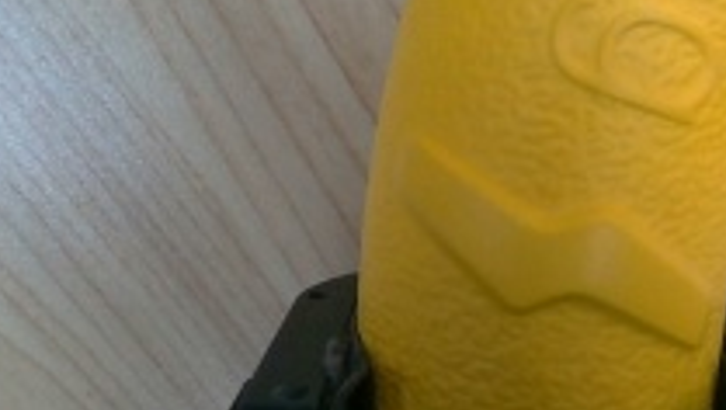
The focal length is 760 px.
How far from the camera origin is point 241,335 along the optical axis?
115 millimetres

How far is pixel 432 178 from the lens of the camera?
65 mm

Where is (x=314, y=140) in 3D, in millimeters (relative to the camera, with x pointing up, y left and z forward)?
(9, 6, 110)

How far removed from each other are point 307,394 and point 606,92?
3.8 cm

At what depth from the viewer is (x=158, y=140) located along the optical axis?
115 millimetres

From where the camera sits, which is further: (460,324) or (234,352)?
(234,352)

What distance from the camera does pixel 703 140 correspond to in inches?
2.33

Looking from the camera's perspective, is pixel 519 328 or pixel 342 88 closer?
pixel 519 328

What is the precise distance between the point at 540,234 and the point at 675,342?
16mm

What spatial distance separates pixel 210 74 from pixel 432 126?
5.6 cm

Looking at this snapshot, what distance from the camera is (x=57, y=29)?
0.381 ft

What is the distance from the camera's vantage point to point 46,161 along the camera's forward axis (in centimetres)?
11.8

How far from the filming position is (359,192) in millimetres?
110

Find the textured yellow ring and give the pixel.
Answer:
(543, 220)

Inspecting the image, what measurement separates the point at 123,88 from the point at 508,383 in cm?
7.6

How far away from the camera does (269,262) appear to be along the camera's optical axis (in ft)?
0.371

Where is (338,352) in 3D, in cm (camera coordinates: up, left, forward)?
(-1.5, 0.2, 7.6)
